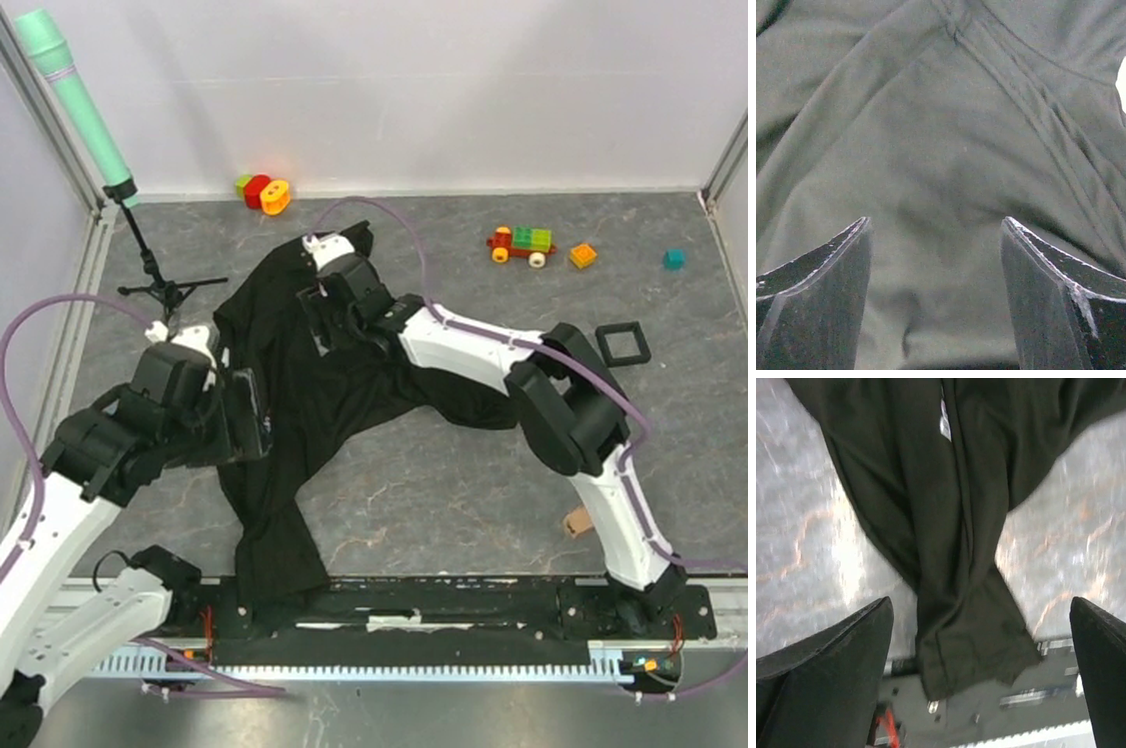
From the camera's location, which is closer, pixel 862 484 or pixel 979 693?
pixel 862 484

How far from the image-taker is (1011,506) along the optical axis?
0.963 feet

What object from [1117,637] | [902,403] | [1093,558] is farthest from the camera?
[1093,558]

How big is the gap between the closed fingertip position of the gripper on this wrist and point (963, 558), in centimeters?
13.4

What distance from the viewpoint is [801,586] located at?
305 millimetres

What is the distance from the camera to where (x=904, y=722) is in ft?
1.138

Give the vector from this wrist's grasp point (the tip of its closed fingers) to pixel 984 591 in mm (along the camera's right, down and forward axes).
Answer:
(24, 8, 172)

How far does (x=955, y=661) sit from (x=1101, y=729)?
0.232 m

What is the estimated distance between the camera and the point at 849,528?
0.296 meters

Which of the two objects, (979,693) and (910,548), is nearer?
(910,548)

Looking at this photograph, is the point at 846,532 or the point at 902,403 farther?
the point at 846,532

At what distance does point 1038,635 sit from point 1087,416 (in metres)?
0.220

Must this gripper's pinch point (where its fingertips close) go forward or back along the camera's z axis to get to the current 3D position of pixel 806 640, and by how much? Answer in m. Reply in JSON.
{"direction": "back", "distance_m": 0.046}

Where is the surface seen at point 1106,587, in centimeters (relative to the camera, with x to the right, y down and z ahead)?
(18.1, 2.8, 34.4)

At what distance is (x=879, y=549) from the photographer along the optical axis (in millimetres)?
299

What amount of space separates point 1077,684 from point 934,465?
0.294 metres

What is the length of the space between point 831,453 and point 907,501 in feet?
0.223

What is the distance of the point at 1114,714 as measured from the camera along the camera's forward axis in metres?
0.091

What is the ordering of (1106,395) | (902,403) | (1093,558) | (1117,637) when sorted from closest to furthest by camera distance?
(1117,637) < (902,403) < (1106,395) < (1093,558)

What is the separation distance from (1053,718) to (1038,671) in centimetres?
6.8

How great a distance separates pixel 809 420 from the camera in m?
0.271

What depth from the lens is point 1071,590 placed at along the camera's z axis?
0.340m

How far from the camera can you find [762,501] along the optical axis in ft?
0.929

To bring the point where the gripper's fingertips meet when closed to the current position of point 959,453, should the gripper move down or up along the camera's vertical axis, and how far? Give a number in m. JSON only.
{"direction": "up", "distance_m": 0.104}

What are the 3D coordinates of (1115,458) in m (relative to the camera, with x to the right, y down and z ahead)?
(0.171, -0.103, 0.307)

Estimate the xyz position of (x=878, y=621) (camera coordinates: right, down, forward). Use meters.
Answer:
(-0.023, 0.022, 0.128)

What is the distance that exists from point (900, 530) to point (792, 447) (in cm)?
10.3
